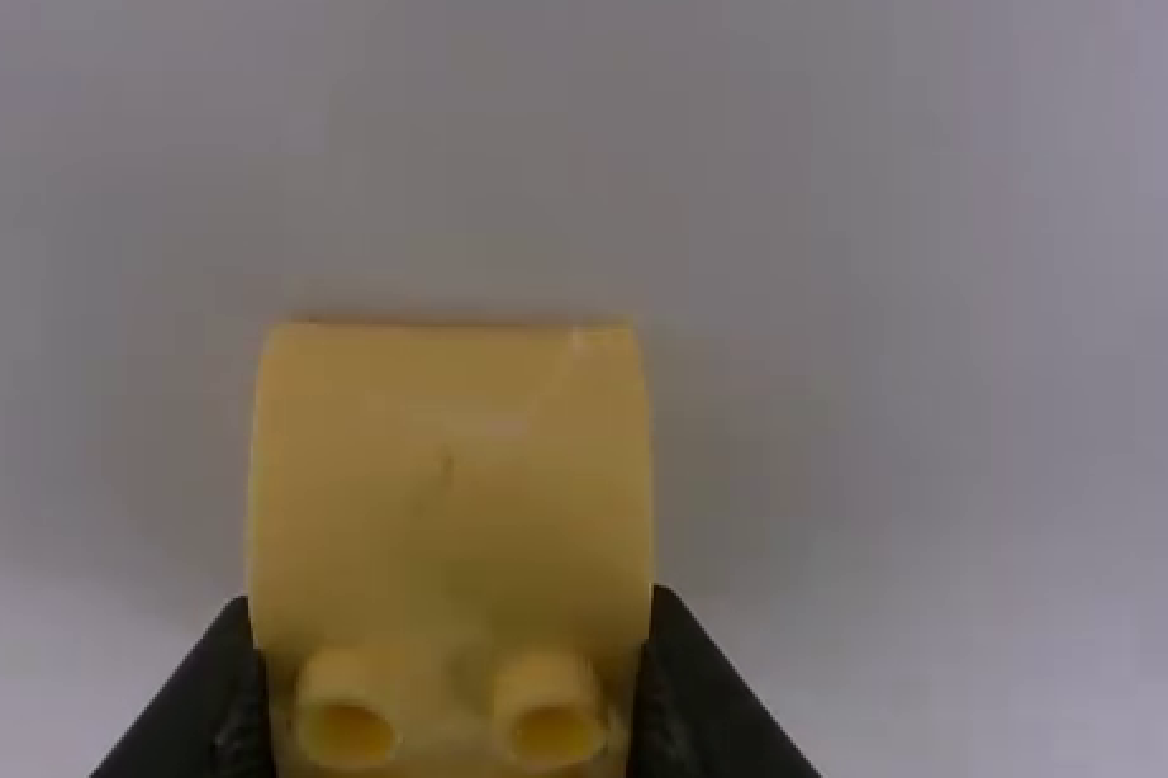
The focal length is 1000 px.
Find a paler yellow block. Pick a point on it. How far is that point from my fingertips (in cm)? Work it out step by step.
Where the fingertips would meet: pixel (456, 649), depth ≈ 9.5 cm
Paler yellow block: pixel (454, 490), depth ≈ 7.7 cm
Forward = object depth - fingertip depth = 7.7 - 9.5 = -1.8 cm
Right of the fingertips ≈ 0.0 cm
Down from the fingertips ≈ -1.9 cm
Straight-line distance = sqrt(forward^2 + right^2 + down^2) = sqrt((-1.8)^2 + 0.0^2 + (-1.9)^2) = 2.6 cm
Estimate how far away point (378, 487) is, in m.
0.078
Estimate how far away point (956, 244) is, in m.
0.079
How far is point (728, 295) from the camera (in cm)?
8.3
